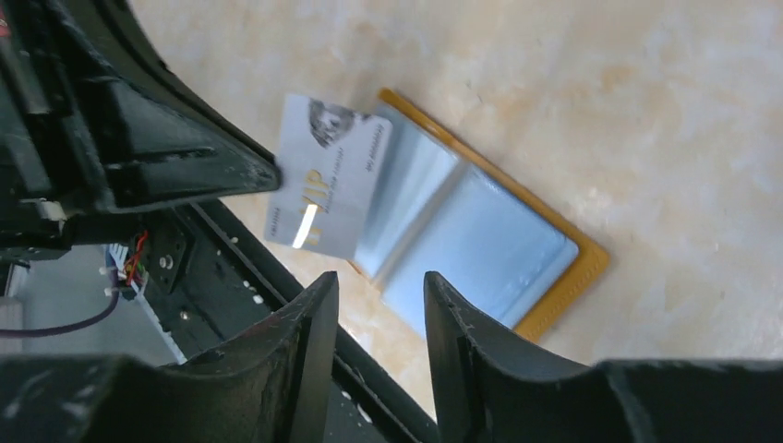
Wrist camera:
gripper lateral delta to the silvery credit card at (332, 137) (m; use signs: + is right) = -0.026
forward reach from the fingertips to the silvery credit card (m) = 0.084
